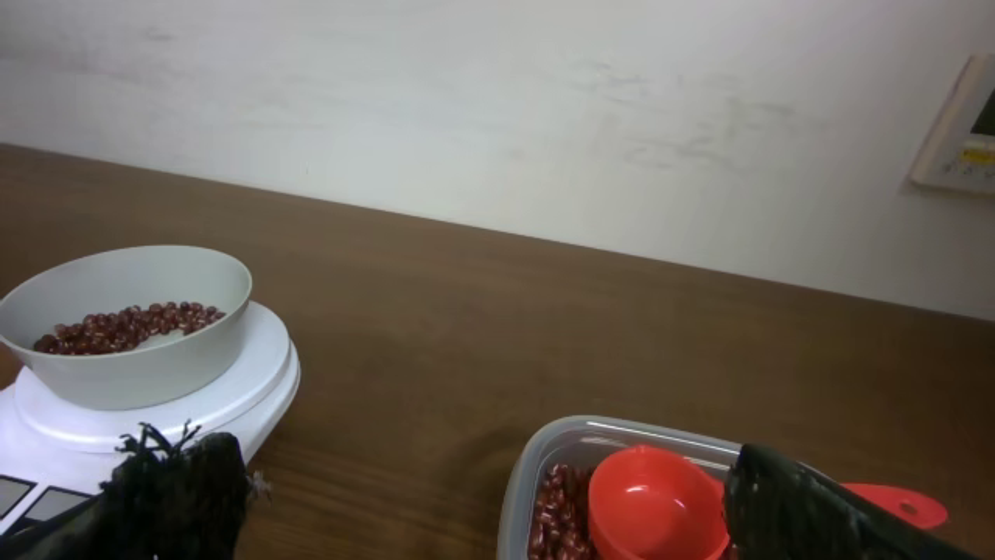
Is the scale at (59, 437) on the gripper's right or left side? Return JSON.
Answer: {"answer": "left"}
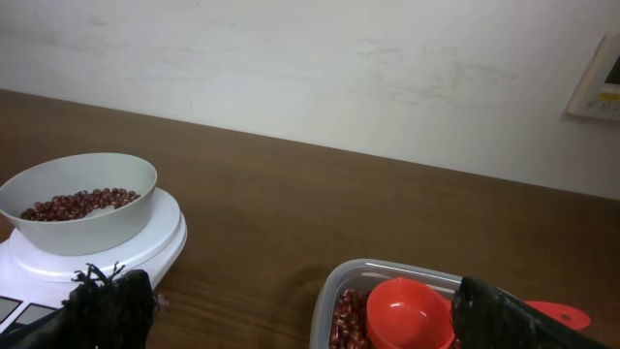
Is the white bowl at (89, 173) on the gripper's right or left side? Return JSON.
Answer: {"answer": "left"}
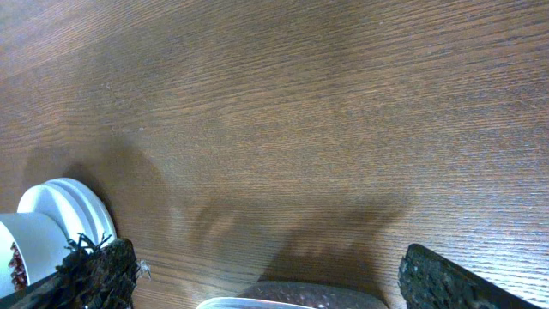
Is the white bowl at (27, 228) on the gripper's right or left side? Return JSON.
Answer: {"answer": "left"}
